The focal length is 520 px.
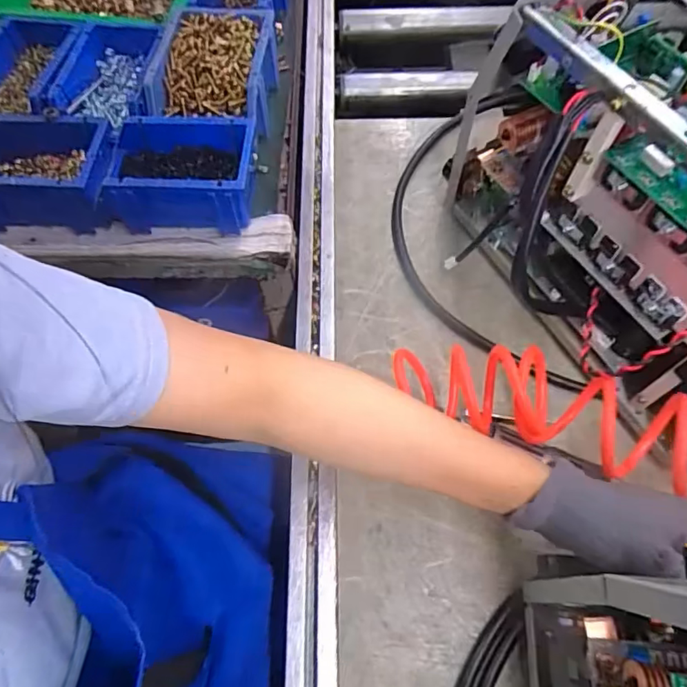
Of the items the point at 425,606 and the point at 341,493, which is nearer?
the point at 425,606

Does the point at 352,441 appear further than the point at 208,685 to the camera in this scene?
No

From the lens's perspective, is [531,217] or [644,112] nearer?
[644,112]

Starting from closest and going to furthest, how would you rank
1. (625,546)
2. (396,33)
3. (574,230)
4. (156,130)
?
1. (625,546)
2. (574,230)
3. (156,130)
4. (396,33)

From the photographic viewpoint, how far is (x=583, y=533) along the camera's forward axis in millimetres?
316

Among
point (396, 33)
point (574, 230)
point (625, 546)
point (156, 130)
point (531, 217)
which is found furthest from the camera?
point (396, 33)

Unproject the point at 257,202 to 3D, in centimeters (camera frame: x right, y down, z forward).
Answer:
(-9.5, -15.6, 57.1)

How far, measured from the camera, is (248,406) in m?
0.34

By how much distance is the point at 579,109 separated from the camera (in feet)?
1.17

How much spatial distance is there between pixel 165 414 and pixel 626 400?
15.66 inches

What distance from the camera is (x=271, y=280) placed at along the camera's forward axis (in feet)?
1.88

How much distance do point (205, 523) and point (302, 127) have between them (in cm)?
49.1

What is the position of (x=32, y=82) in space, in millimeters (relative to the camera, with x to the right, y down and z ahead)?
(-377, -317, 628)

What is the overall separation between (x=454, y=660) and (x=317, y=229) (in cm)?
44.3

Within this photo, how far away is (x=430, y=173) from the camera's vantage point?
0.62m

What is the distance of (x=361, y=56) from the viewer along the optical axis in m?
0.84

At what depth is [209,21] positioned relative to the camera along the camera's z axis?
2.017ft

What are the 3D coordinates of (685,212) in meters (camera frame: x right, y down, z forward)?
(0.229, -0.087, 0.346)

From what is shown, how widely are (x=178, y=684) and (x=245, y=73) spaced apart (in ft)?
1.96

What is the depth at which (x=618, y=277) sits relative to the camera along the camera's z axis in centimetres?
42.1

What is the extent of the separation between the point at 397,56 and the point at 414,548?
75.6cm

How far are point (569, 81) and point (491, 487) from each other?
0.31m

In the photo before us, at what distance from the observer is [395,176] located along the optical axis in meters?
0.62
